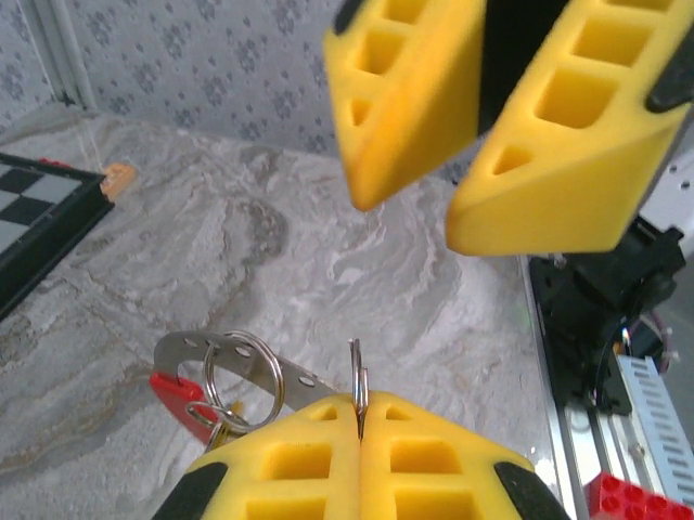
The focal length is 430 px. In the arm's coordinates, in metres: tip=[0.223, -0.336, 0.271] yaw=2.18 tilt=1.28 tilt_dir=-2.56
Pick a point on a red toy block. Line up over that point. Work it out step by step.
Red toy block: at (615, 498)
Where the gripper would land: below the picture
Offset right in the picture: about 0.218 m
Offset up in the picture: about 0.070 m
Picture right, in the arm's axes = (cos(yaw), sin(yaw)) = (cos(2.18), sin(2.18)) = (-0.572, 0.820)
Picture up, in the arm's axes = (-sin(yaw), cos(yaw)) = (-0.820, -0.572)
Move = offset right * picture right + offset up * picture up = 0.218 * (-0.572, 0.820) + 0.070 * (-0.820, -0.572) = (-0.182, 0.139) m
New position = tip + move = (0.223, -0.336) + (-0.182, 0.139) = (0.041, -0.197) m
Distance to move = sqrt((-0.182)^2 + 0.139^2) = 0.229 m
Lined up before the move (within 0.02 m)? 0.229 >= 0.02, so no
